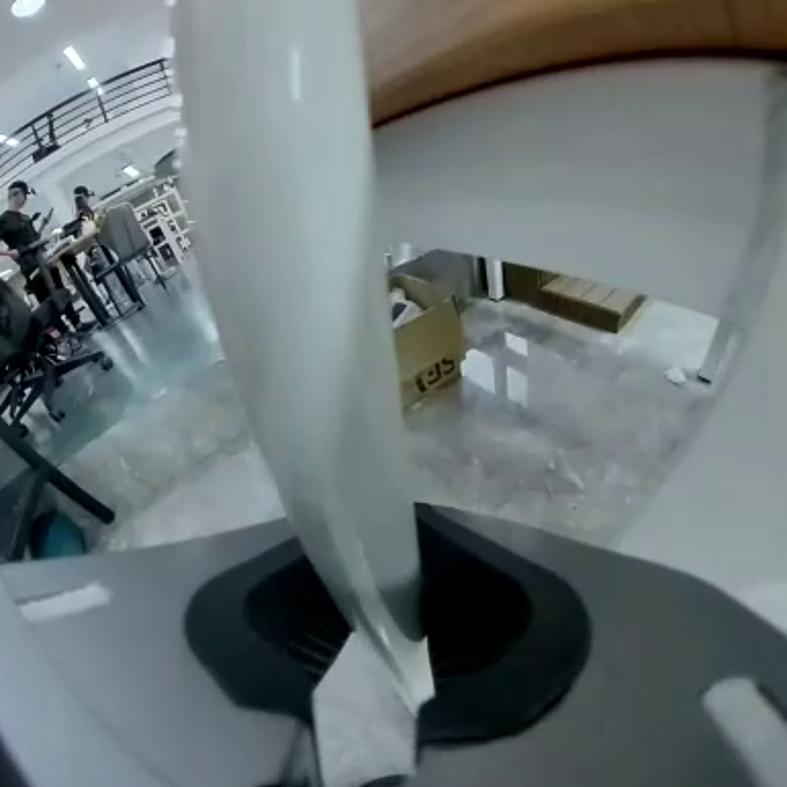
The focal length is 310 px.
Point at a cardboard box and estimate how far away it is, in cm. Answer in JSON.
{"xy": [430, 344], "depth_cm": 88.8}
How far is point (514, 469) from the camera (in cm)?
73.7
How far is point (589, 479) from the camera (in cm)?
65.5
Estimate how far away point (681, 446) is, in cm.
63.4
